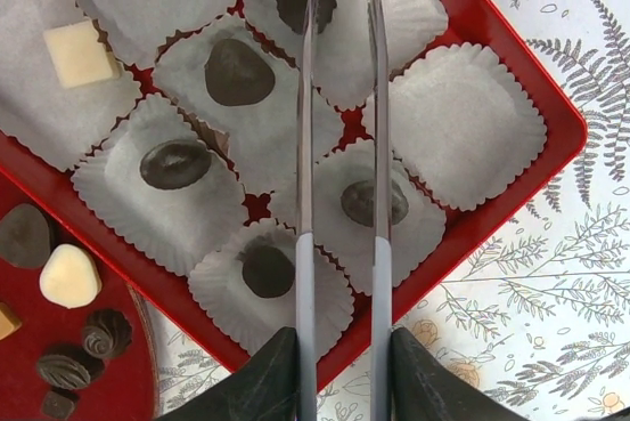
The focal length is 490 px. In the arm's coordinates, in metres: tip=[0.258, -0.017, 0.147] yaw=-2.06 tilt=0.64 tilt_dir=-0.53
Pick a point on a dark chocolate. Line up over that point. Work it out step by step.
Dark chocolate: at (239, 75)
Where the gripper would land: (339, 261)
Error right in the picture ≈ -0.049 m
Error up in the picture ≈ 0.094 m
Picture right, in the arm's axes = (cos(yaw), sin(yaw)) = (cos(-2.06), sin(-2.06)) = (-0.470, -0.883)
Picture up, in the arm's axes = (-sin(yaw), cos(yaw)) = (0.883, -0.470)
Move = error right * picture right + error up * picture up = -0.049 * (-0.470, -0.883) + 0.094 * (0.883, -0.470) = (0.106, -0.001) m
Goal = tip + move = (0.258, -0.017) + (0.106, -0.001) = (0.364, -0.018) m
Length of the move = sqrt(0.106^2 + (-0.001)^2) = 0.106 m
Lined up to begin with (within 0.02 m)? 0.106 >= 0.02, so no
